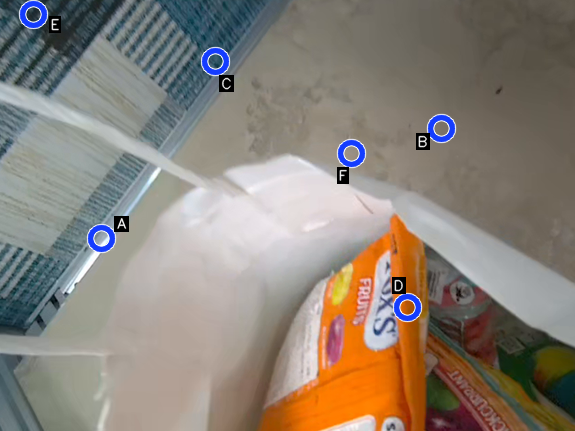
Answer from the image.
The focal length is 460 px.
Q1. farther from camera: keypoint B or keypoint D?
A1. keypoint B

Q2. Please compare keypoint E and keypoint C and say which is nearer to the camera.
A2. keypoint E

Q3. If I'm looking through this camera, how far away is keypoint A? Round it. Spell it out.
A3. sixty-four centimetres

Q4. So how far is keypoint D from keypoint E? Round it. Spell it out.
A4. fifty centimetres

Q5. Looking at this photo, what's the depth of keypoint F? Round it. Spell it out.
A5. forty-six centimetres

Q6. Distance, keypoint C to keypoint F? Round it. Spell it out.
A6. twenty-nine centimetres

